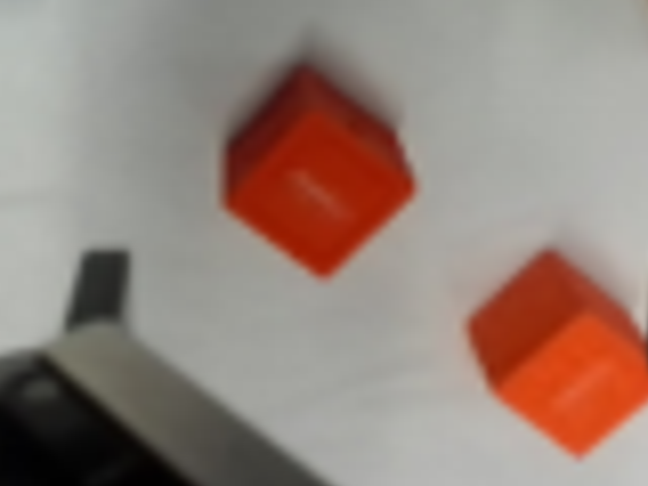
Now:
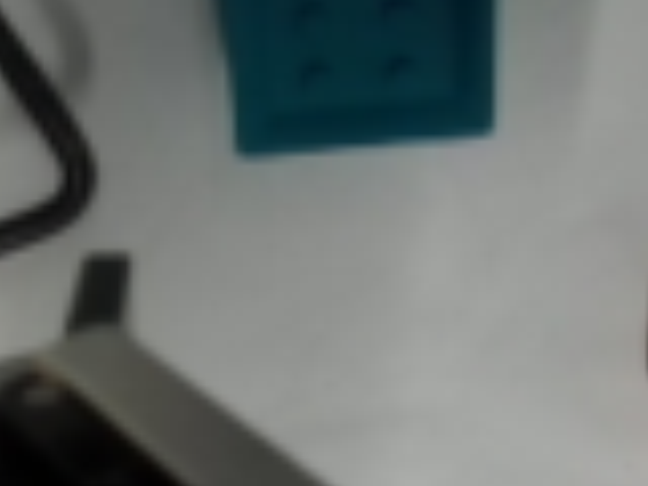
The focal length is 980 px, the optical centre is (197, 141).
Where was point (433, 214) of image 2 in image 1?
[53, 50]
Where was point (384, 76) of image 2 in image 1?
out of view
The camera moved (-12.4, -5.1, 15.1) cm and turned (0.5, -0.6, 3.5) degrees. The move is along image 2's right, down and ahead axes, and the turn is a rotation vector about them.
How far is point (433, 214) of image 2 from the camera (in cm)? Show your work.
Same point in image 1: (53, 50)
Lens distortion: small
Corrected for the turn = (53, 50) rotated by (-0.5, 0.6, -3.5) degrees = (59, 67)
Parallax in x = 59 − 433 = -374 px
Pixels from centre = 59 − 197 = -138 px
Depth = (focal length × move right − pixels from centre × move ahead) ÷ parallax = (980 × (-12.4) − (-138) × 15.1) ÷ (-374) = (-12152 − (-2083.8)) ÷ (-374) = -10068.2 ÷ (-374) = 26.9 cm
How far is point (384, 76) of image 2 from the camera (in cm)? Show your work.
Same point in image 1: out of view, so can't triangulate
Depth by eye ≈ 20.6 cm
